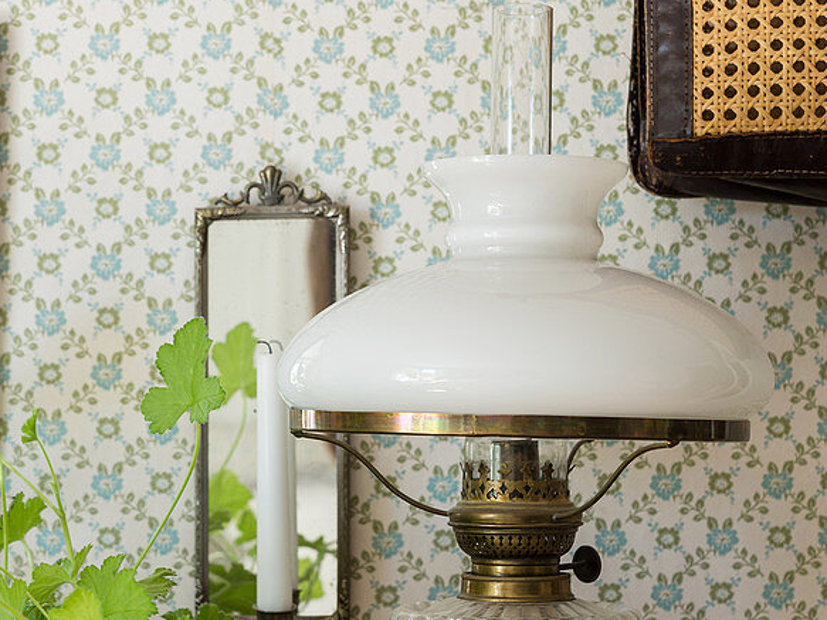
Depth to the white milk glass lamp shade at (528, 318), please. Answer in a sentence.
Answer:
The white milk glass lamp shade at (528, 318) is at a depth of 1.11 m.
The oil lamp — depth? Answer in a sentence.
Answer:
The camera's distance to the oil lamp comes out to 1.20 m.
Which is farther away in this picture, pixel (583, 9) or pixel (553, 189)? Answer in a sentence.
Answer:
Given pixel (583, 9) and pixel (553, 189), the farther one from the lens is pixel (583, 9).
